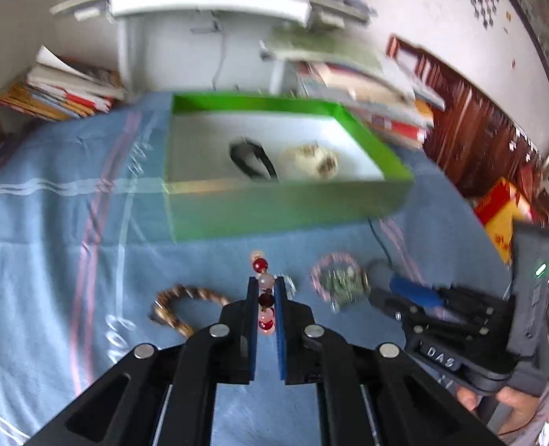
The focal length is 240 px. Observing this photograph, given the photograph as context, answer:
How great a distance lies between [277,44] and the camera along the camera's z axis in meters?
0.306

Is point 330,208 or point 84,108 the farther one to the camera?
point 84,108

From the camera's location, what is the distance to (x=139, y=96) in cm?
43.7

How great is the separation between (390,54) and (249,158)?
1.924ft

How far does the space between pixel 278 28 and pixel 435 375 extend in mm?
607

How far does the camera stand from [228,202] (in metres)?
0.198

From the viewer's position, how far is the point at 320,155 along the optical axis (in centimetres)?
30.9

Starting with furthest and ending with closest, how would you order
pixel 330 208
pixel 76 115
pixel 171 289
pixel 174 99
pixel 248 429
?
pixel 76 115 → pixel 174 99 → pixel 330 208 → pixel 171 289 → pixel 248 429

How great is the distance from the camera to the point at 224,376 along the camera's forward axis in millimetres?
64

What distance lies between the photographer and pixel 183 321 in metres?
0.178

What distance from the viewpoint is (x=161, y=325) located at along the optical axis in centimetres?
17.1

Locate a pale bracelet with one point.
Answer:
(310, 161)

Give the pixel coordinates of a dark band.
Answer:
(251, 159)

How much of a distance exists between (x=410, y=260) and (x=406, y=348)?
0.170 meters

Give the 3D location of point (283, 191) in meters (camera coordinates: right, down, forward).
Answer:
(0.008, -0.027, 0.207)

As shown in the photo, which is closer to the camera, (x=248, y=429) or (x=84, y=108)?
(x=248, y=429)

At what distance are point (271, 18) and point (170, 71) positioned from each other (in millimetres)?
271

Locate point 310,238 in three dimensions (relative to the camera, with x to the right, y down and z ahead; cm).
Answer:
(3.9, 1.7, 26.2)

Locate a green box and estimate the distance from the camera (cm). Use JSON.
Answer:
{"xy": [284, 208], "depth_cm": 22.7}

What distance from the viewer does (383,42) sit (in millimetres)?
501
